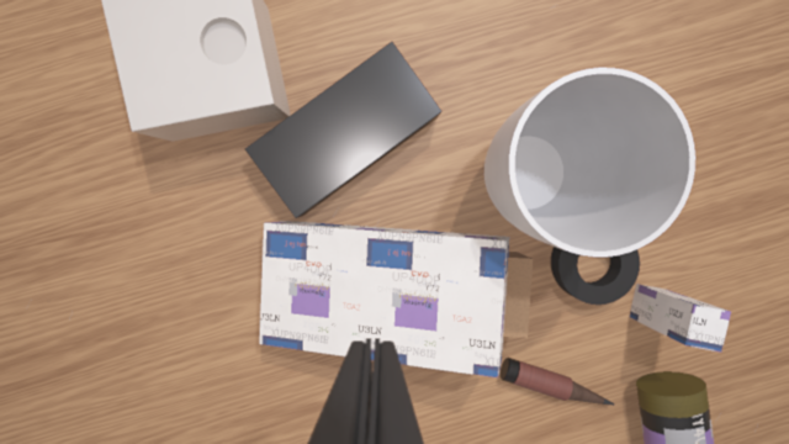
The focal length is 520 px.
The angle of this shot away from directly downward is 4°.
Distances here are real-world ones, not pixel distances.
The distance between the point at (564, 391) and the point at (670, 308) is 10 cm.
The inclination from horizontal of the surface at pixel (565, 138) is 74°.
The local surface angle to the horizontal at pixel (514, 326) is 0°.
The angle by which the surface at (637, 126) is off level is 88°.
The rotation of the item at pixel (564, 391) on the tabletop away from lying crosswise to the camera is 19°.
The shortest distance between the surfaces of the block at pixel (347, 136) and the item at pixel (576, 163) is 4 cm.
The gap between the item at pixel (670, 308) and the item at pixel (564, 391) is 6 cm.
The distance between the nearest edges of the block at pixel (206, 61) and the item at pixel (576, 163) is 14 cm.
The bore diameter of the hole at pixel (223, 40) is 3 cm.
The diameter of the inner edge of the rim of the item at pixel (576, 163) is 9 cm.
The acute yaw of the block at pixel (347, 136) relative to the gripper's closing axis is 36°.
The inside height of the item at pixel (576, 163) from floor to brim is 13 cm.
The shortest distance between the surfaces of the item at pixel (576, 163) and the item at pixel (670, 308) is 8 cm.
